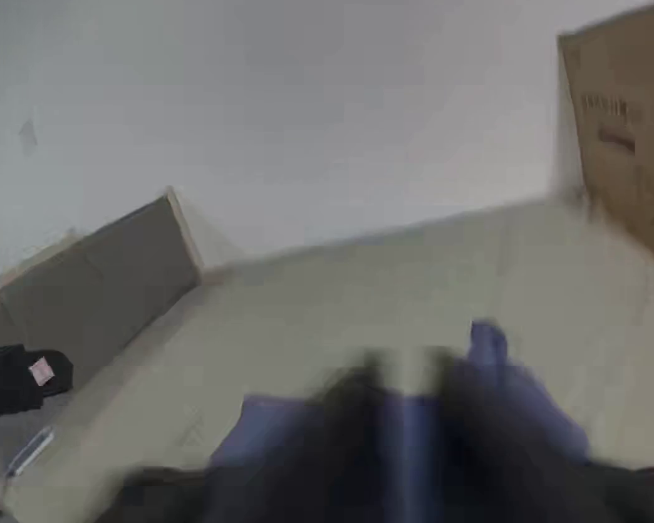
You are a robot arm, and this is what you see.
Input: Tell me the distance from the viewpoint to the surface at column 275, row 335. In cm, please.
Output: ~90.9 centimeters
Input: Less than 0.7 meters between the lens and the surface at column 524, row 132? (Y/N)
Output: N
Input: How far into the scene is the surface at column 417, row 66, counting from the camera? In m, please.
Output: ~0.935 meters
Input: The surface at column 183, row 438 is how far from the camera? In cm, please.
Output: ~62.7 centimeters
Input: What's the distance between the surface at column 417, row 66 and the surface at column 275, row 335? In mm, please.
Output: ~870 millimeters
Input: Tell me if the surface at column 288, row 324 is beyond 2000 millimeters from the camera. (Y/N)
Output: N
